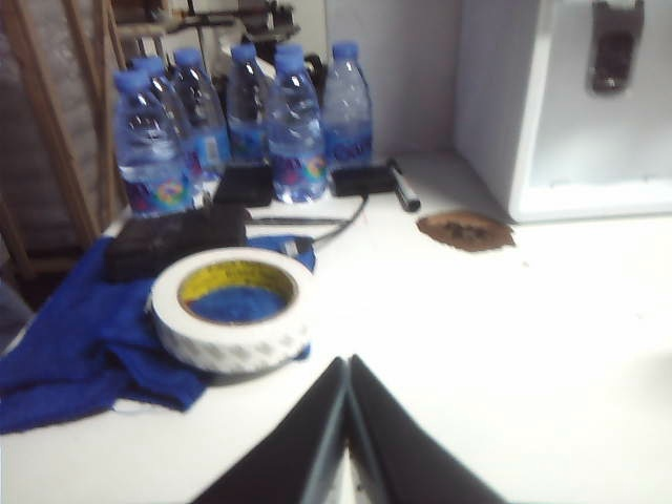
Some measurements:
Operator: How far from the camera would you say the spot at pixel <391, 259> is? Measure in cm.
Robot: I'd say 45.5 cm.
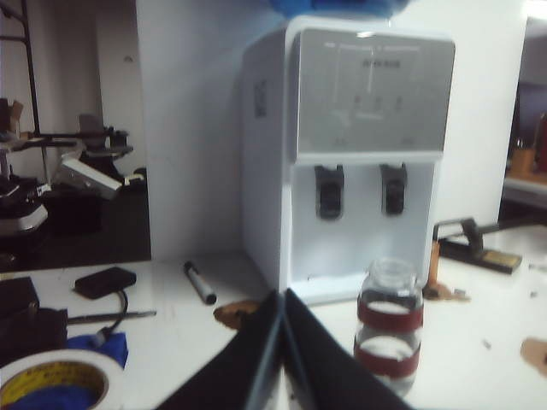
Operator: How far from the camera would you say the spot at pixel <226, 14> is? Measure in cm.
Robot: I'd say 66.1 cm.
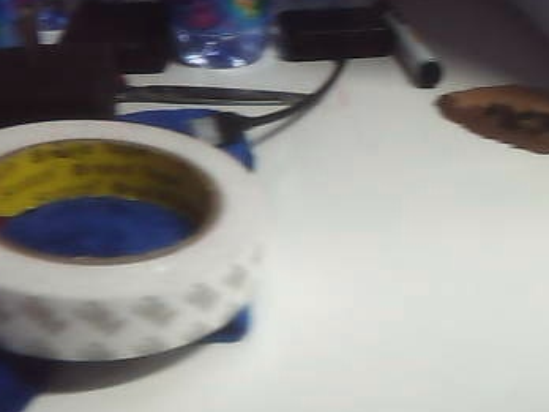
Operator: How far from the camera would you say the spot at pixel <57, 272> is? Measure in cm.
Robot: I'd say 21.4 cm.
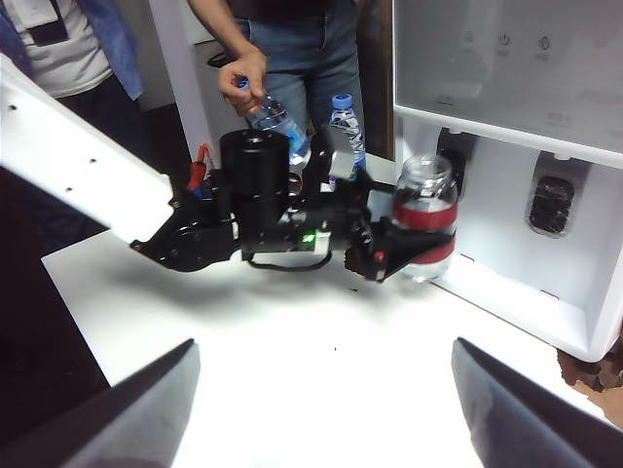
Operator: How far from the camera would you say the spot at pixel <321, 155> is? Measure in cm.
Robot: I'd say 37.7 cm.
